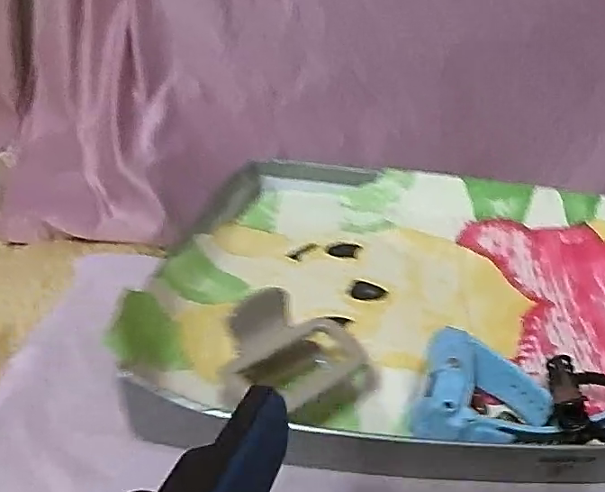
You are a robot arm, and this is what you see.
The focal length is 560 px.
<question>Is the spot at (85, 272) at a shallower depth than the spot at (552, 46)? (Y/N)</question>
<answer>Y</answer>
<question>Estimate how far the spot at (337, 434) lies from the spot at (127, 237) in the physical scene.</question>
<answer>627 millimeters</answer>
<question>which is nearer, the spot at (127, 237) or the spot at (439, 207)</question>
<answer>the spot at (439, 207)</answer>
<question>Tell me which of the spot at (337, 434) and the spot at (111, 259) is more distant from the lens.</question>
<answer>the spot at (111, 259)</answer>
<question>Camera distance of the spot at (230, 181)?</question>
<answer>382 millimeters</answer>
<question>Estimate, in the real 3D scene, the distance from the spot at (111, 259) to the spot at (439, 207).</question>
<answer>232 millimeters</answer>
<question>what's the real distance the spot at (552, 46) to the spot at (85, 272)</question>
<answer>882 millimeters</answer>
